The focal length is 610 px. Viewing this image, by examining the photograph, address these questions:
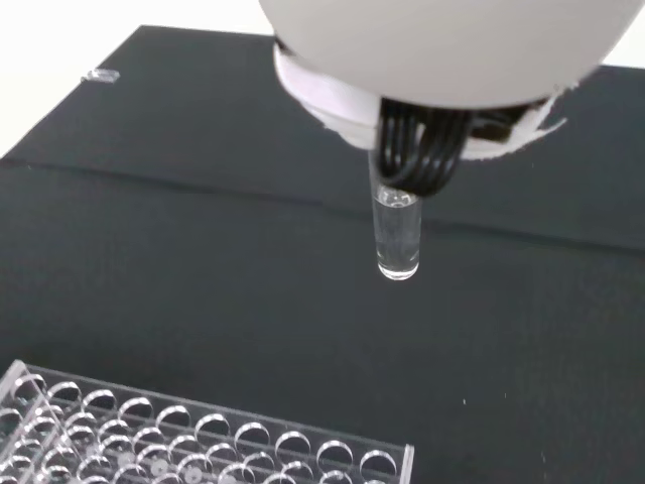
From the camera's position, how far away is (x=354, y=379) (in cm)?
45.6

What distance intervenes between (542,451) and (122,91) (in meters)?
0.625

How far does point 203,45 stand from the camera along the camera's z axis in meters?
0.860

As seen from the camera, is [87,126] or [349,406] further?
[87,126]

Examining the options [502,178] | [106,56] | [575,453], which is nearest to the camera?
[575,453]

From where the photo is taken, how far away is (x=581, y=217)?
0.586m

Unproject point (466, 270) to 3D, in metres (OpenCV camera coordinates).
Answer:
(0.122, 0.024, 0.536)

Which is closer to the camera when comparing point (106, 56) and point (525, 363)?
point (525, 363)

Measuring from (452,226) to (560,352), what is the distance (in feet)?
0.515

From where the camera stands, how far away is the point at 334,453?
410 mm

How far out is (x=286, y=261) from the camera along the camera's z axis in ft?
1.795

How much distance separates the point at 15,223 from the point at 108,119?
0.614 ft

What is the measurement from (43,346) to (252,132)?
330 millimetres

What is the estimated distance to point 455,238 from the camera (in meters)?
0.566

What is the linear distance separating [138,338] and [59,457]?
103 millimetres

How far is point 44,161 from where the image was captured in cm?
65.9

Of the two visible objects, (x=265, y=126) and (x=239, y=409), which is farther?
(x=265, y=126)

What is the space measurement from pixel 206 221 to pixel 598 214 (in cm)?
37.2

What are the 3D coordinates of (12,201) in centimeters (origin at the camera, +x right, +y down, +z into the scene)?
(-30.8, -4.1, 61.2)

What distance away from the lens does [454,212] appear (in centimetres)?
59.3

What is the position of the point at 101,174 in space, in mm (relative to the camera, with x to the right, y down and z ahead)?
(-232, -71, 641)

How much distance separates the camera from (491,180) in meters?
0.627

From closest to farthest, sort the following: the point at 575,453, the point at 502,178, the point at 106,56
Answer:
the point at 575,453 < the point at 502,178 < the point at 106,56
